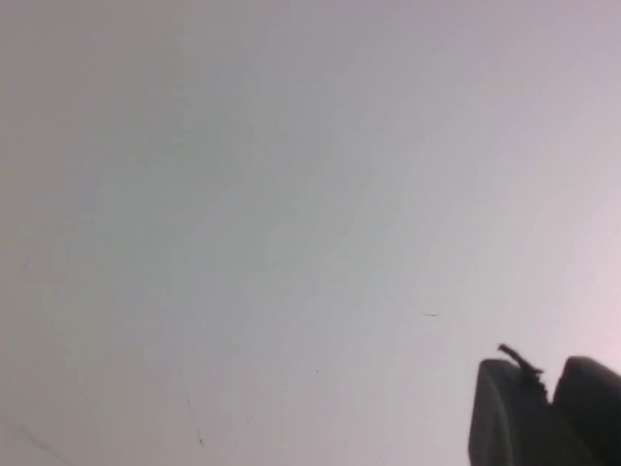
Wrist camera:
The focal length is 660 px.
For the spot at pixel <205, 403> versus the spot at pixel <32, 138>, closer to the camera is the spot at pixel <32, 138>.
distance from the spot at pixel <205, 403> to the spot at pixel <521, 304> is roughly 0.343 m
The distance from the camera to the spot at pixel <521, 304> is 0.693 m.
